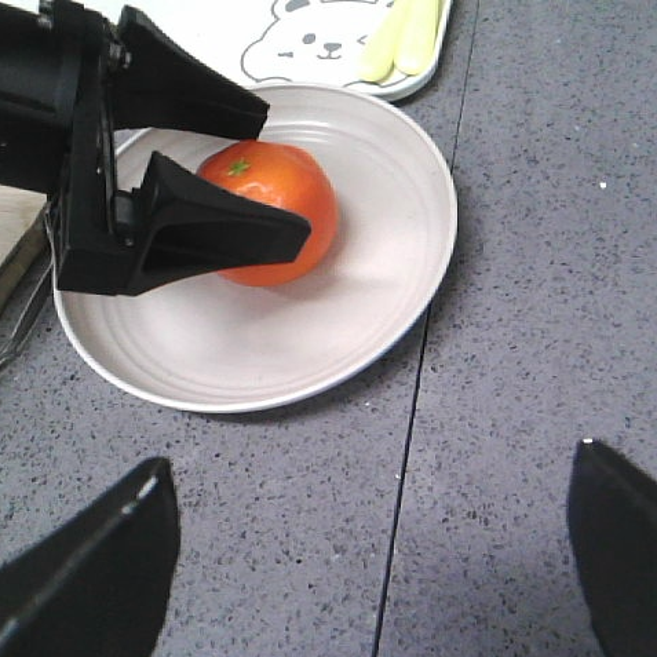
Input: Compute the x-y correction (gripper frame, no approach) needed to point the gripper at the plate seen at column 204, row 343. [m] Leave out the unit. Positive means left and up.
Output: +0.079, -0.053
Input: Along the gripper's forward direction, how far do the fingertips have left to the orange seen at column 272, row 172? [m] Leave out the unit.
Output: 0.196
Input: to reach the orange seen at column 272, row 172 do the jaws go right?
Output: No.
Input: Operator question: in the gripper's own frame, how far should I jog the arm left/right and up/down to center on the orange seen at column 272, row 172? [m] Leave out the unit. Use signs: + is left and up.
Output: +0.043, +0.026
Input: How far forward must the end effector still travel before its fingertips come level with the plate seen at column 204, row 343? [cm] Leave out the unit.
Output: 19.6
